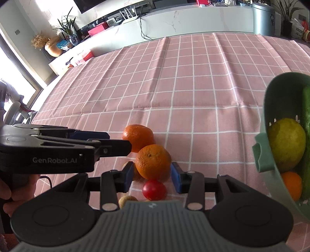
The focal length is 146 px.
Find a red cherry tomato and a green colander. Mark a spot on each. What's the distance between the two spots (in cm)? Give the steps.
Red cherry tomato: pixel (154, 190), depth ~ 16.3 cm
Green colander: pixel (261, 162), depth ~ 8.7 cm
Gap in the image plane ~ 9.4 cm
Depth gap = 16.3 - 8.7 = 7.6 cm
Total distance = sqrt(gap in the image plane**2 + depth gap**2) = sqrt(9.4**2 + 7.6**2) = 12.1 cm
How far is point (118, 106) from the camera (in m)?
0.30
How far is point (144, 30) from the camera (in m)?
1.36
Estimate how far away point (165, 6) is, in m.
1.26
